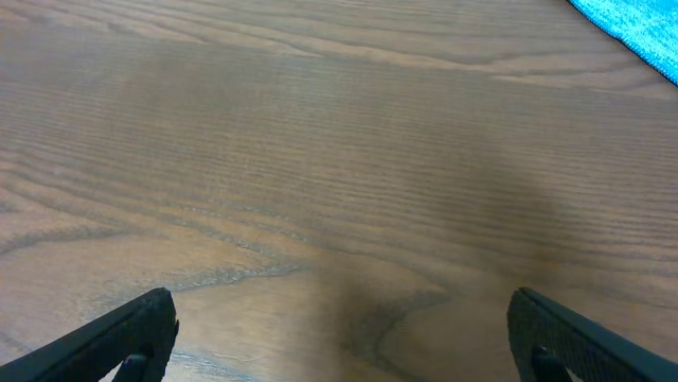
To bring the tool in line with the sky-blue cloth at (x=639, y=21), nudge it right.
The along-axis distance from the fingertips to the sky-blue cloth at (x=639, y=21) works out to 26.3 centimetres.
